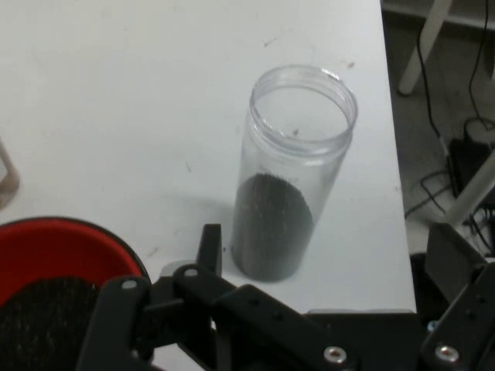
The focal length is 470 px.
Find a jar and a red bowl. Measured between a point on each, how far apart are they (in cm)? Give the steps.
Jar: pixel (303, 110), depth ≈ 29.5 cm
Red bowl: pixel (40, 247), depth ≈ 34.4 cm
Difference in the image plane ≈ 20.8 cm
Depth difference = 34.4 − 29.5 = 4.9 cm
Straight-line distance = √(difference in the image plane² + depth difference²) = √(20.8² + 4.9²) = 21.4 cm
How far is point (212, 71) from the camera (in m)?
0.533
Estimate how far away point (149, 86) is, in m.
0.509
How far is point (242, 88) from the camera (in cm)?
52.2
